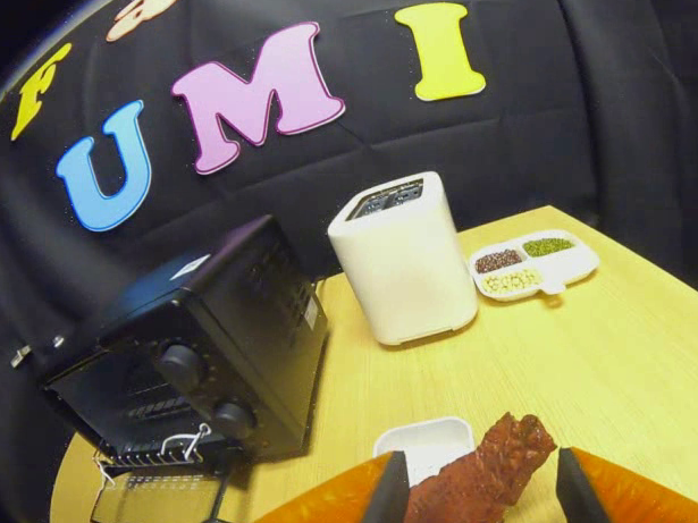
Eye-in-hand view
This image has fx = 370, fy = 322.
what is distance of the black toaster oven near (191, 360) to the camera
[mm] 240 millimetres
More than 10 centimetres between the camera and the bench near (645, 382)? Yep
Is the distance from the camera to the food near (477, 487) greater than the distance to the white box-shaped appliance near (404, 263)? Nope
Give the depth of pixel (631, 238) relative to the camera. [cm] 77.8 centimetres
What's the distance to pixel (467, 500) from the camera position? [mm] 131 millimetres
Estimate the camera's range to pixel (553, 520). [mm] 132 millimetres
